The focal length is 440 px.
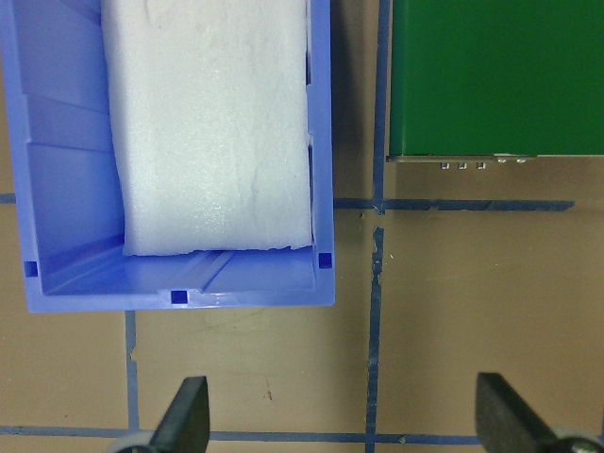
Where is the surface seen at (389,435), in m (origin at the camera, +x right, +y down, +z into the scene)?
(0.085, 0.208, 0.438)

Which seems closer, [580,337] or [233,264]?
[233,264]

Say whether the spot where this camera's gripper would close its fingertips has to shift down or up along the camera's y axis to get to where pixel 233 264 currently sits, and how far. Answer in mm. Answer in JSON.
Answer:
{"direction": "up", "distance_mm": 28}

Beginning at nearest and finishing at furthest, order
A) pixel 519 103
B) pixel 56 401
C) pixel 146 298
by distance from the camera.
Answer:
pixel 146 298 < pixel 519 103 < pixel 56 401

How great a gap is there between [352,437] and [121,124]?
14.42 inches

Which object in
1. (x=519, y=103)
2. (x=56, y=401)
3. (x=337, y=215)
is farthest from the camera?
(x=56, y=401)

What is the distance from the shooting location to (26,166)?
272 millimetres

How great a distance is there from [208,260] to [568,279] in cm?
33.8

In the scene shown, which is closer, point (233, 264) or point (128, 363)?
point (233, 264)

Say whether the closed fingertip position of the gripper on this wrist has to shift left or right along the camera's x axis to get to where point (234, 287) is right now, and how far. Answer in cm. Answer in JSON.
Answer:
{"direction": "left", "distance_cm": 5.9}

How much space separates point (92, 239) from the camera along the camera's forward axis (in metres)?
0.342

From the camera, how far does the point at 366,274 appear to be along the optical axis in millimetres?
417

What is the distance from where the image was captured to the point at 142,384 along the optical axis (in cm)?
43.2

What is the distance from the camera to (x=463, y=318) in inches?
16.64

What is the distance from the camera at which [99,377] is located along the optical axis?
432mm

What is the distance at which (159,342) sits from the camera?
42.6 centimetres

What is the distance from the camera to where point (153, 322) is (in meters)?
0.424

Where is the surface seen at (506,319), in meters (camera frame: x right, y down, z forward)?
(0.195, 0.088, 0.423)

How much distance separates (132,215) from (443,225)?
0.280m

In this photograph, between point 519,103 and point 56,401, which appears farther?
point 56,401

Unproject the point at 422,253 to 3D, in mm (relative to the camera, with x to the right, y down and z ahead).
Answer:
(111, 24, 414)

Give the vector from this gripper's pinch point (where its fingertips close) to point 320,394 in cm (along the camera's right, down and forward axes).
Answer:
(0.3, 10.7, 27.3)

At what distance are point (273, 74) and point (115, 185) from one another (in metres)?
0.165

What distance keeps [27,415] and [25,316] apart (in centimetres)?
10.4

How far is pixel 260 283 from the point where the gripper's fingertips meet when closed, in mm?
144

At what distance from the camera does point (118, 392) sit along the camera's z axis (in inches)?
17.07

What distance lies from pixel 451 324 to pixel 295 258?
0.174m
